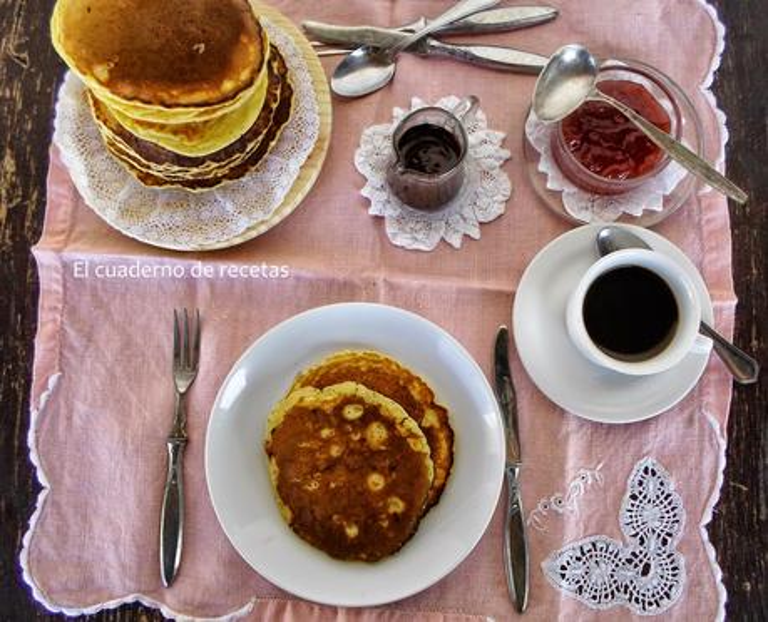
The longest visible dimension of the metal spoon seen at (583, 87) is 163 millimeters.
The white plate seen at (256, 490) is roughly 194 millimeters across.
Along its longest axis, the silver fork seen at (178, 443) measures 181 millimeters.
